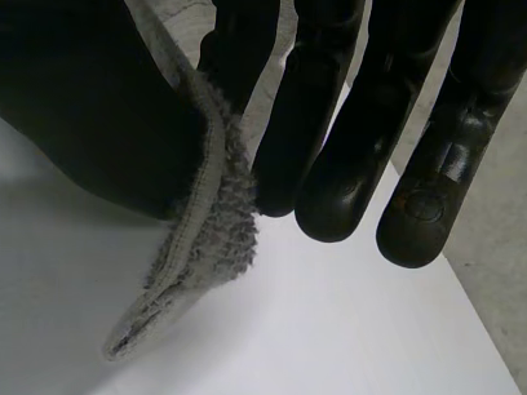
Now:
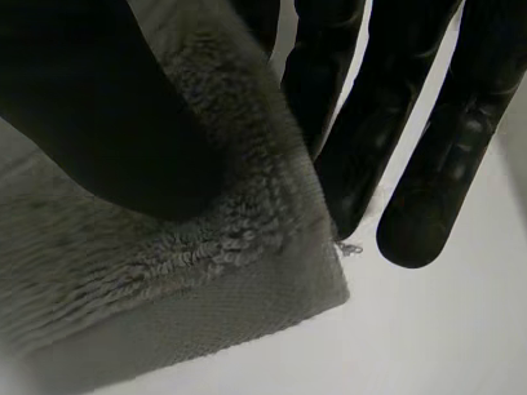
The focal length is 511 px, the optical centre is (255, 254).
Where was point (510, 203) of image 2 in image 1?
[455, 283]
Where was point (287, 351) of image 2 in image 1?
out of view
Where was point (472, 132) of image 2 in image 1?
on the gripper
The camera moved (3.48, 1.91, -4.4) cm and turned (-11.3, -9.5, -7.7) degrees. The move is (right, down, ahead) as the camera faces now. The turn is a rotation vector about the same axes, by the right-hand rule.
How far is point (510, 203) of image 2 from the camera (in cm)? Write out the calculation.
Match in image 1: (455, 283)
Lens distortion: small
Without the rotation = (455, 283) rotated by (11.3, 9.5, 7.7) degrees = (562, 215)
Shift in x = 562 - 510 = 52 px
Pixels from centre = 562 - 255 = 307 px
Depth = (focal length * move right - pixels from centre * move ahead) / shift = (511 * 3.48 - 307 * (-4.4)) / 52 = (1778.28 - (-1350.8)) / 52 = 3129.08 / 52 = 60.2 cm
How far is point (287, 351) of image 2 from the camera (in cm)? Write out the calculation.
Match in image 1: out of view, so can't triangulate
Estimated depth ≈ 28.6 cm
